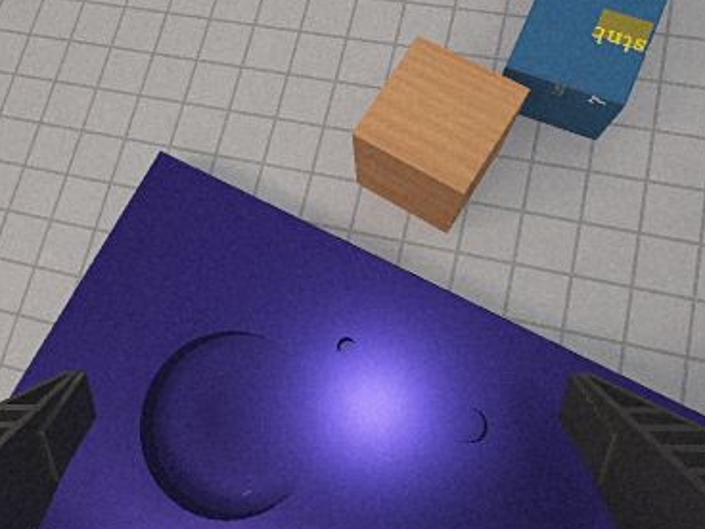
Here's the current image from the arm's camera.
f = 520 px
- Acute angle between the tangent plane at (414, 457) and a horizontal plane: 0 degrees
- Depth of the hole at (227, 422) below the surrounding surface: 9 millimeters
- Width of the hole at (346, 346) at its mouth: 5 millimeters
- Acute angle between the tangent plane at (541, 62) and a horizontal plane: 1 degree
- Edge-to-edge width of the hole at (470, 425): 9 millimeters
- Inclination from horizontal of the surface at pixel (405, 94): 0 degrees
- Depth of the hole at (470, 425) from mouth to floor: 5 millimeters
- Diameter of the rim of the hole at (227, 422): 49 millimeters
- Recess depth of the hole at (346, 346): 9 millimeters
